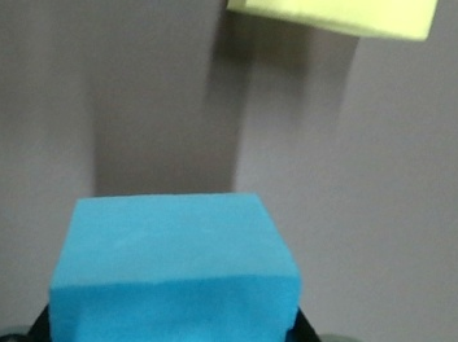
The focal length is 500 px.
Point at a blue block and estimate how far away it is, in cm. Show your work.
Location: (174, 292)
Opposite edges: (49, 314), (295, 314)
Apparent span = 295 - 49 = 246 px
Physical span ≈ 5.8 cm
Depth = focal length * physical span / apparent span = 500 * 5.8 / 246 = 11.8 cm
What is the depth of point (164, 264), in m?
0.12
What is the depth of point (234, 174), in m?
0.23
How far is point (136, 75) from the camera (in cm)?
21.5
